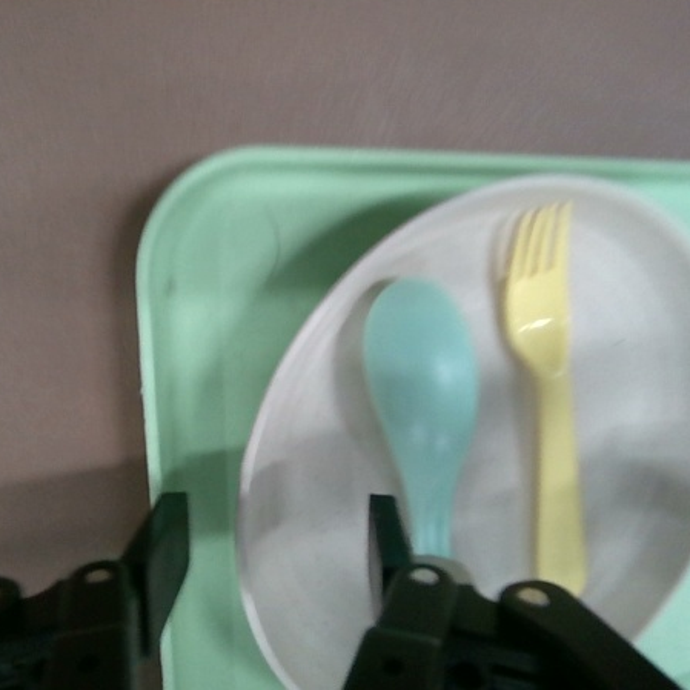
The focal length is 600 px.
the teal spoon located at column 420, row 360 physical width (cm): 3.0
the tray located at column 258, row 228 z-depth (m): 0.165
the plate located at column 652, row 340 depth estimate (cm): 21.0
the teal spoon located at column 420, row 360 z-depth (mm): 174
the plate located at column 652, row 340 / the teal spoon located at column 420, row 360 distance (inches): 3.8
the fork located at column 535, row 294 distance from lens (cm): 18.8
